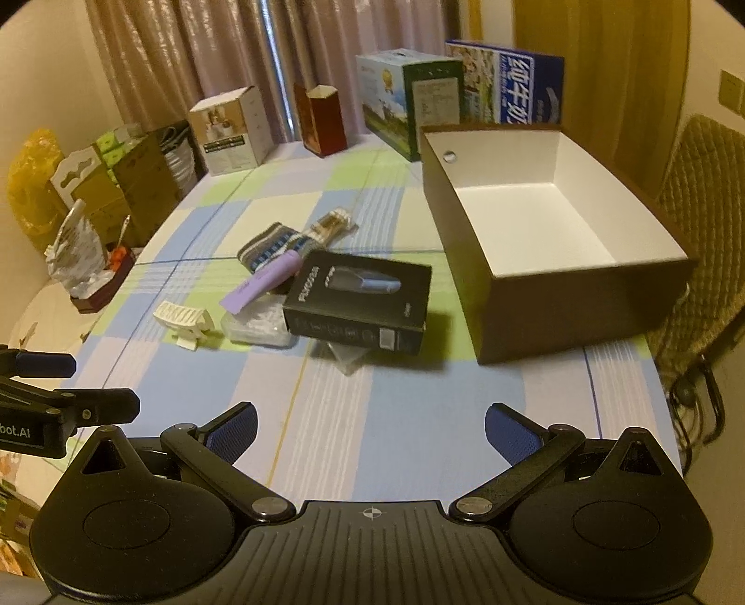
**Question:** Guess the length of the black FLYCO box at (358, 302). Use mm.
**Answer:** It comes to about 126 mm.

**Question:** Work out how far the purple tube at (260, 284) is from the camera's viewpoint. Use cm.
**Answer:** It's roughly 38.7 cm from the lens.

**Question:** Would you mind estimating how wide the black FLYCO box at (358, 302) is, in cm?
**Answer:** Close to 8.8 cm.

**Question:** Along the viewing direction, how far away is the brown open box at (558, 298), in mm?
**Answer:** Roughly 261 mm from the viewpoint.

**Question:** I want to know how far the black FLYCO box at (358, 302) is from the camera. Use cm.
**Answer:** 30.5 cm from the camera.

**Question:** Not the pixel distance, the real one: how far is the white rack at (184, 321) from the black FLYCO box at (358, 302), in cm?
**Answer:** 21.8 cm

